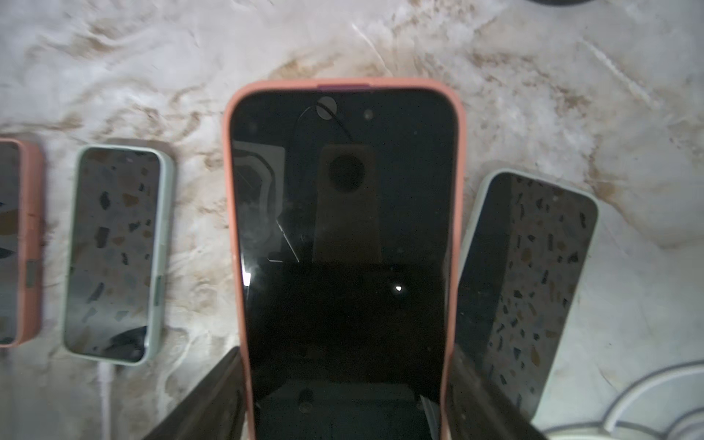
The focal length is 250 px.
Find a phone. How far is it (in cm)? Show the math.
Location: (123, 194)
Opposite edges: (69, 250), (166, 258)
Apparent size = sqrt((166 - 69)^2 + (258 - 250)^2) = 97 px
Actual size ≈ 7.4 cm
Distance from the camera = focal length * actual size / apparent size = 250 * 7.4 / 97 = 19.1 cm
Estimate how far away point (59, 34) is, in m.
0.200
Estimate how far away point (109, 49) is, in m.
0.196
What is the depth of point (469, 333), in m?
0.162
